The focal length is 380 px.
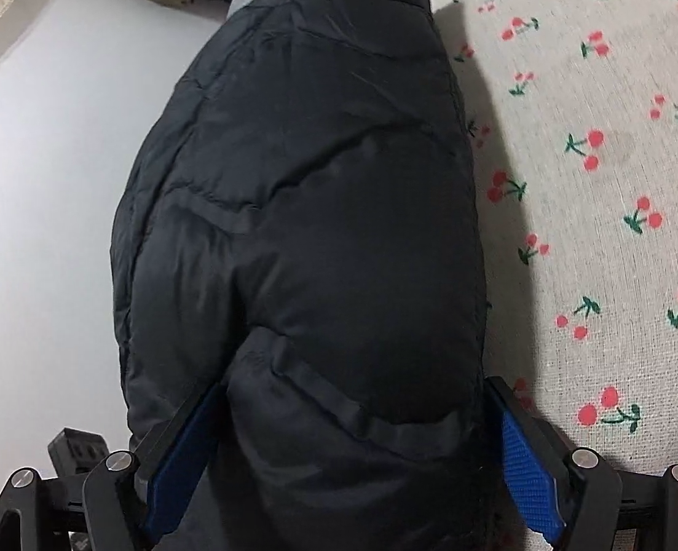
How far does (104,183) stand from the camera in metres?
1.42

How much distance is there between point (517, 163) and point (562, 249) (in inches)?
1.59

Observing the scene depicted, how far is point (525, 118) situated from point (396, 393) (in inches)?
4.63

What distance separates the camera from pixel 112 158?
1457 mm

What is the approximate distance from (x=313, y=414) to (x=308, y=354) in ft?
0.05

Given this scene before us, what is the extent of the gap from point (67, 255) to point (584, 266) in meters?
1.68

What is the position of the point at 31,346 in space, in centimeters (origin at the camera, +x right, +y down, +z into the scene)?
(-122.3, 27.6, 110.2)

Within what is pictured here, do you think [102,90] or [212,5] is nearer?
[102,90]

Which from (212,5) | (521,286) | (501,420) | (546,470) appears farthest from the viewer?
(212,5)

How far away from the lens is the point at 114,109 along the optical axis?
149.0cm

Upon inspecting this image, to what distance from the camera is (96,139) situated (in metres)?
1.42

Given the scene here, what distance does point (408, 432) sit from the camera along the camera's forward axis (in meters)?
0.08

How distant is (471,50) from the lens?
15.8 centimetres

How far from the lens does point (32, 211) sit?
1.20 m

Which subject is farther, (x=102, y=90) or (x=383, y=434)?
(x=102, y=90)

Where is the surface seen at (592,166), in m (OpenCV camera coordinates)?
(0.086, -0.037, 0.103)

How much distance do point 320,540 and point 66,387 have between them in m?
1.56

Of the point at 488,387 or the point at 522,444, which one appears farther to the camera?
the point at 488,387

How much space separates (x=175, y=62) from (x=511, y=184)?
87.37 inches

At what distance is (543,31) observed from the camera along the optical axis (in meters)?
0.12

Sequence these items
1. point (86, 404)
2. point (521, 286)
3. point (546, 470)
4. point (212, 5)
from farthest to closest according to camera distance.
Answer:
point (212, 5) → point (86, 404) → point (521, 286) → point (546, 470)

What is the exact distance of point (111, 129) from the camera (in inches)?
57.89

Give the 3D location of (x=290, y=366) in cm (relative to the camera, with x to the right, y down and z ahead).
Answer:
(-1.2, 2.2, 9.1)
